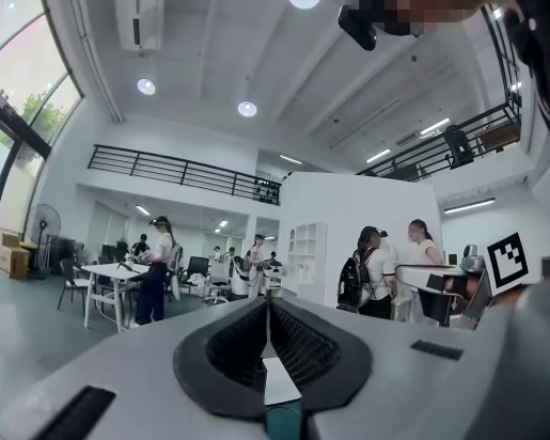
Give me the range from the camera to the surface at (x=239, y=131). 197.4 inches
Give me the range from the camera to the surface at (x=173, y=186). 151.1 inches
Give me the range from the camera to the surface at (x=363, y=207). 93.7 inches
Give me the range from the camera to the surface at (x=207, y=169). 174.6 inches
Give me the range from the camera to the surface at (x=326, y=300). 104.3 inches
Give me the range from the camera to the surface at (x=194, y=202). 159.3 inches
